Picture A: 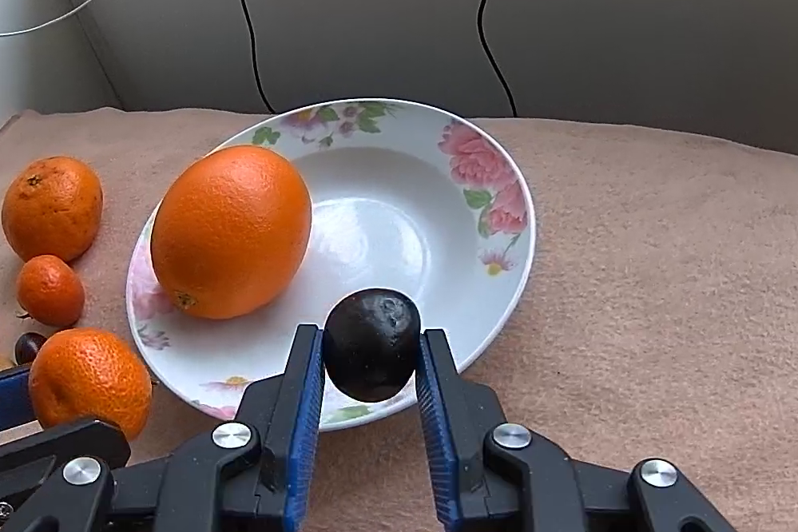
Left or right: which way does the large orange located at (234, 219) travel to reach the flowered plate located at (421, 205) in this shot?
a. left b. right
b

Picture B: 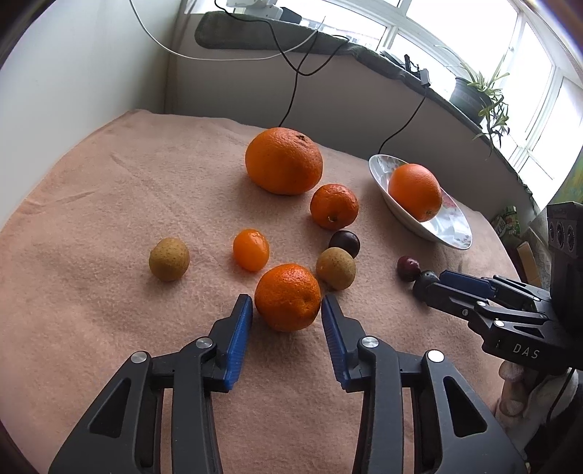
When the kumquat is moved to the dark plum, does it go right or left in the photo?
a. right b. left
a

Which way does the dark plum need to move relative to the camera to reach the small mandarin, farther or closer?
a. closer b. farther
a

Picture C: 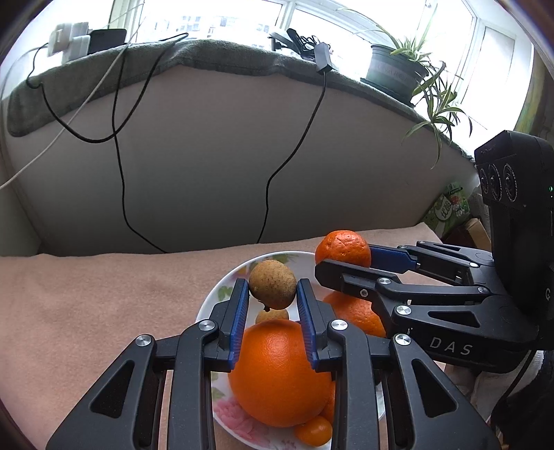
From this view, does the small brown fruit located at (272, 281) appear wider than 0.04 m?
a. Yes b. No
b

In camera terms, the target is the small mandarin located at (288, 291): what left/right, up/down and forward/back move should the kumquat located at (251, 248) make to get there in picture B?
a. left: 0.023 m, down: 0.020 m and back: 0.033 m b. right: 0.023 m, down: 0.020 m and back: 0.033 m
b

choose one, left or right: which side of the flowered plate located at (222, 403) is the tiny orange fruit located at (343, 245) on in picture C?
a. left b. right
b

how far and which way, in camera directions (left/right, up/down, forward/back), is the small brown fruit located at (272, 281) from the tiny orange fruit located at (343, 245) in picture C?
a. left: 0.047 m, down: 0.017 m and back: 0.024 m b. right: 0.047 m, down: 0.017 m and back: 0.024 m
a

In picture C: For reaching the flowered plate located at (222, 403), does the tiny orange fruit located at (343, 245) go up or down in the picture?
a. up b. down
b

